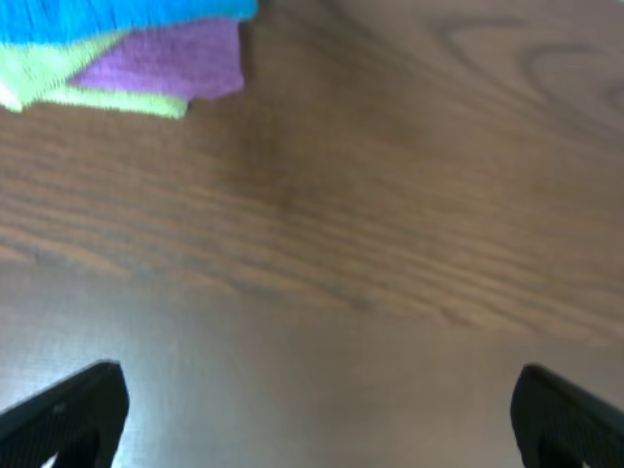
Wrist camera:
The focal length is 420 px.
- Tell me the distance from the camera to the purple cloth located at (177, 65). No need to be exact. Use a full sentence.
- The camera is separated from the purple cloth located at (177, 65) by 25 centimetres.
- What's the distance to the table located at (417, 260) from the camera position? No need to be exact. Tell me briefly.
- The depth of the table located at (417, 260) is 35 centimetres.
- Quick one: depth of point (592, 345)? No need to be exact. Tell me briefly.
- From the lens, point (592, 345) is about 40 centimetres away.
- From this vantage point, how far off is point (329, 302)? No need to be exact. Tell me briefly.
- The depth at point (329, 302) is 33 centimetres.
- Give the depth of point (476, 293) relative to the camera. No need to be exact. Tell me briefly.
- Point (476, 293) is at a depth of 37 centimetres.
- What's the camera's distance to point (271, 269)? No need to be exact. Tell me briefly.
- Point (271, 269) appears at a camera distance of 31 centimetres.
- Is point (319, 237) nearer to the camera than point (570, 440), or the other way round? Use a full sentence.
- Of point (319, 237) and point (570, 440), the one nearer the lens is point (570, 440).
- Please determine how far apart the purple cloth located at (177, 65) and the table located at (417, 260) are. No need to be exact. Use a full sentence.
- From the purple cloth located at (177, 65) to the table located at (417, 260) it is 23 centimetres.
